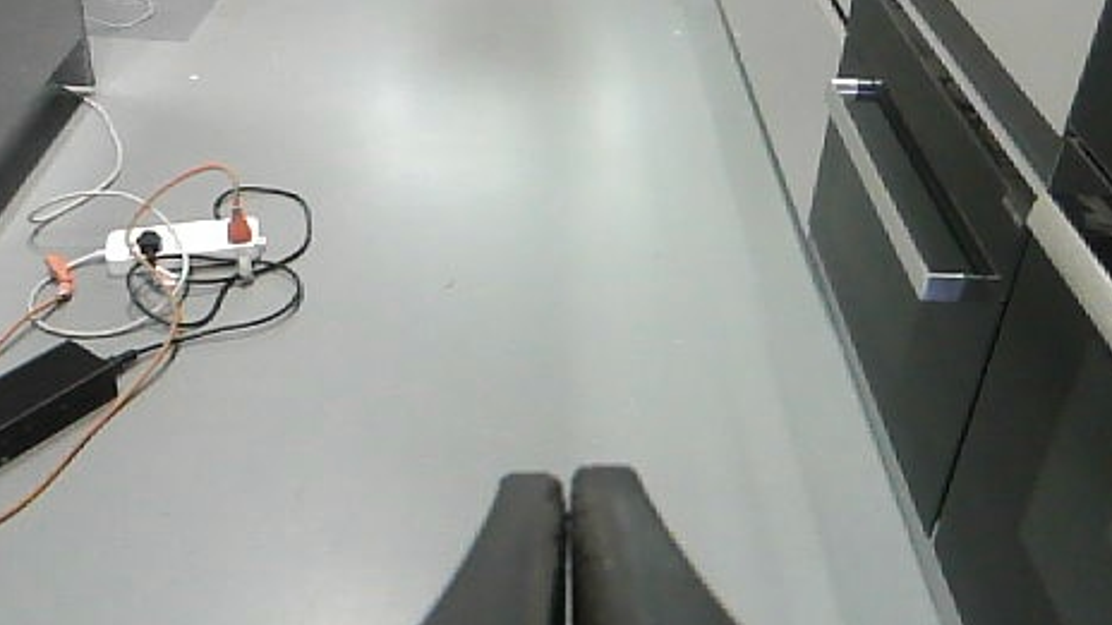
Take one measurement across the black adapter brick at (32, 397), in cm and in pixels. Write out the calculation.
Real size ≈ 9.3 cm
Endpoints: (16, 369), (52, 434)
Size in the image = √((52 - 16)² + (434 - 369)²) = 74 px
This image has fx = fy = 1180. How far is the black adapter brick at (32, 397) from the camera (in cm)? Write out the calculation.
Depth = focal length × real size / size in the image = 1180 × 9.3 / 74 = 148.3 cm
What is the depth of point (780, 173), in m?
2.076
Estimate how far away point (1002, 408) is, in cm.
104.9
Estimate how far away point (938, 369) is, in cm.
120.6
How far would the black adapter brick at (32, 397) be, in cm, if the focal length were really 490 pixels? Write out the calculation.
Depth = focal length × real size / size in the image = 490 × 9.3 / 74 = 61.6 cm
